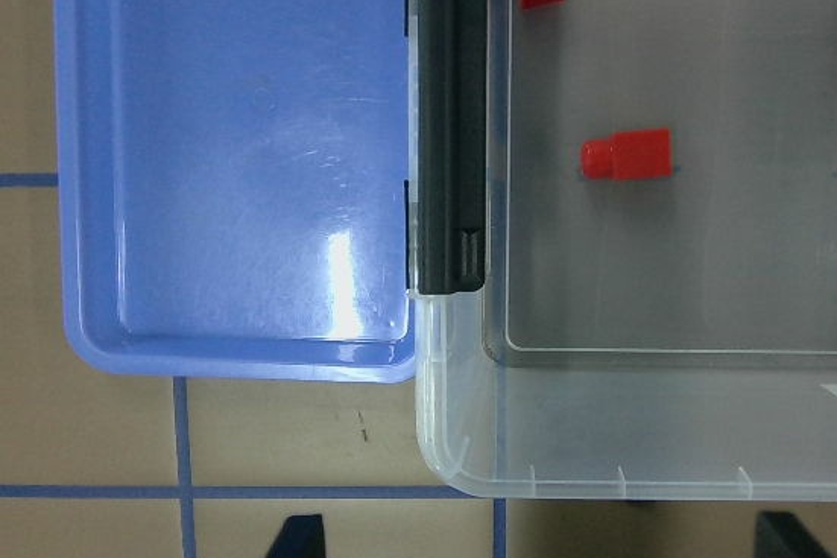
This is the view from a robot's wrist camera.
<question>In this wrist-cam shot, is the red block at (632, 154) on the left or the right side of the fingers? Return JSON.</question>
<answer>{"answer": "right"}</answer>
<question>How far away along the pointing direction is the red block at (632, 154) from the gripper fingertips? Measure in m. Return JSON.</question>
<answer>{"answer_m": 0.315}</answer>
